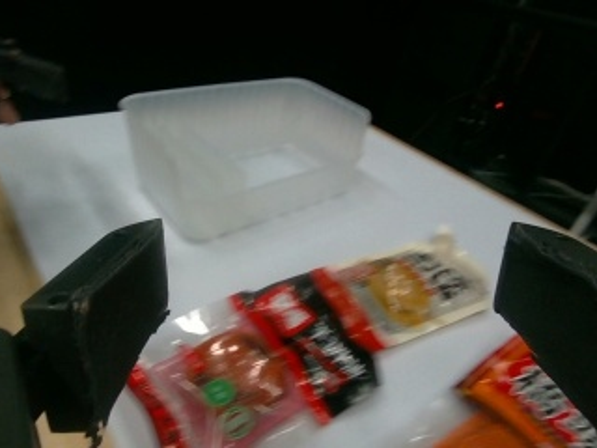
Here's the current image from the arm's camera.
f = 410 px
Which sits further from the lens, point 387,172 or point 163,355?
Point 387,172
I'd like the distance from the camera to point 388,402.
0.272m
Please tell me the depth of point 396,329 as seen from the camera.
0.314m
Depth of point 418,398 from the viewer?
0.278m
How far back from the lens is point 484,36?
1.425m
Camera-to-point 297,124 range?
0.526m
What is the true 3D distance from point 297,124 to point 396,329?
0.308m
